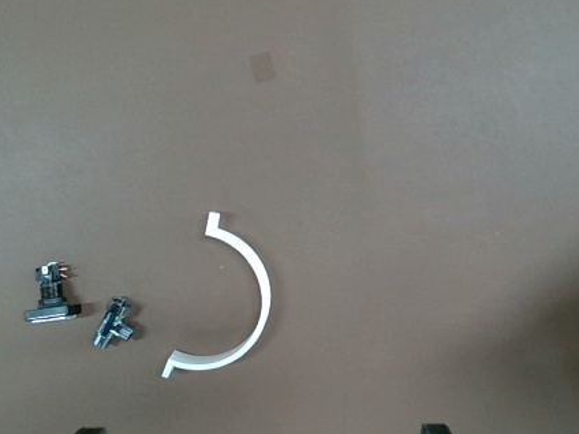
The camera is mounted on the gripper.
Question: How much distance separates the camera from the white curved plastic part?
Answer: about 608 millimetres

